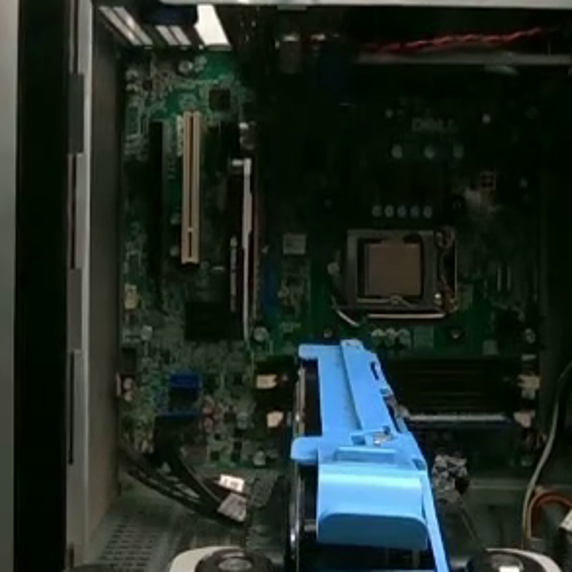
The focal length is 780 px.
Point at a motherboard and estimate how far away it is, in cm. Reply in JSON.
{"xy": [328, 202], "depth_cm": 44.9}
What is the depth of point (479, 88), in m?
0.451
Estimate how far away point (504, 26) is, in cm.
30.8
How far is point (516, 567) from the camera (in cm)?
10.9
